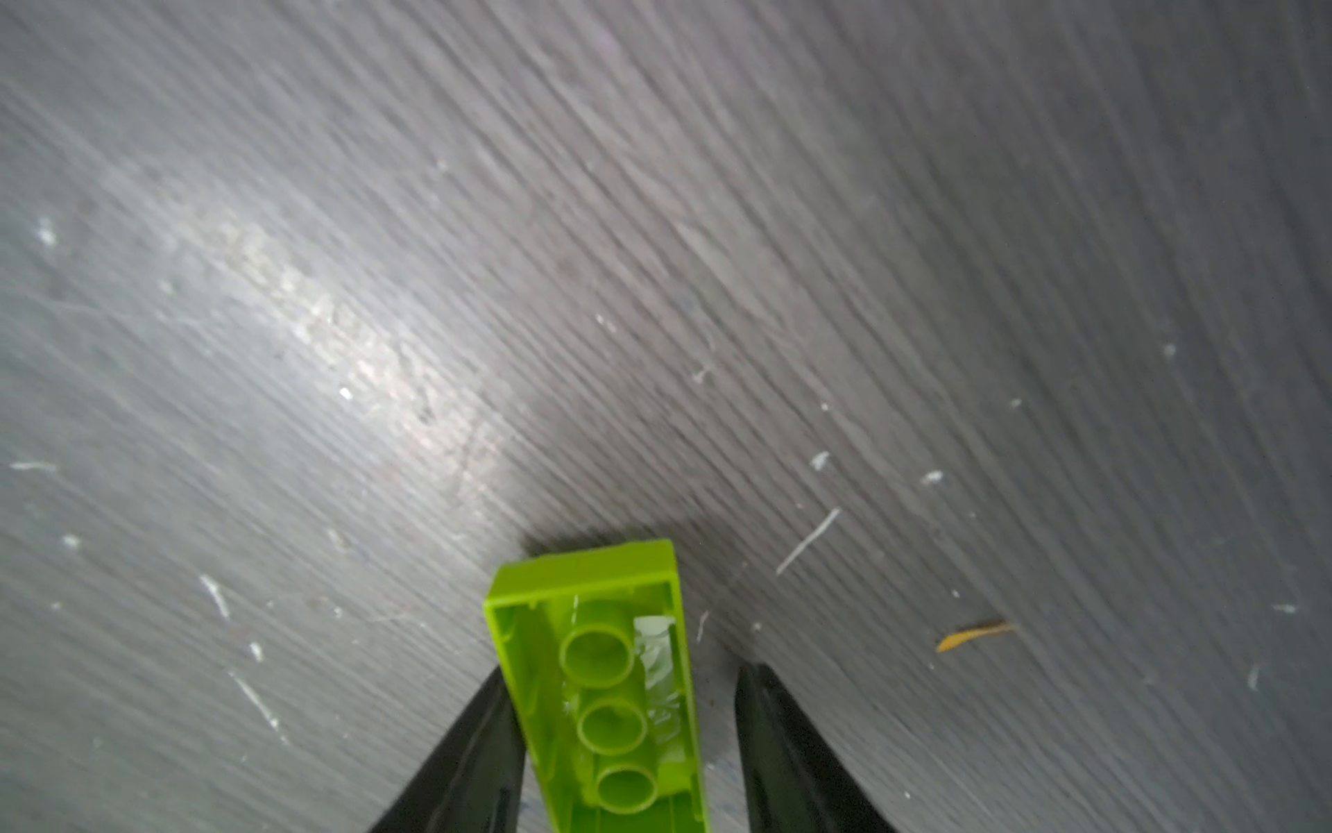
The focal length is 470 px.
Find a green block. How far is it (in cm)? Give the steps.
Position in the image: (612, 707)
Edge pixels: (516, 709), (691, 684)
Apparent size = sqrt((691 - 516)^2 + (709 - 684)^2) = 177 px
Real size ≈ 3.0 cm
Depth = focal length * real size / apparent size = 470 * 3.0 / 177 = 8.0 cm
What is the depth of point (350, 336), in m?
0.07
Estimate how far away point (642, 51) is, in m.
0.06
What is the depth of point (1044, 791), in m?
0.11
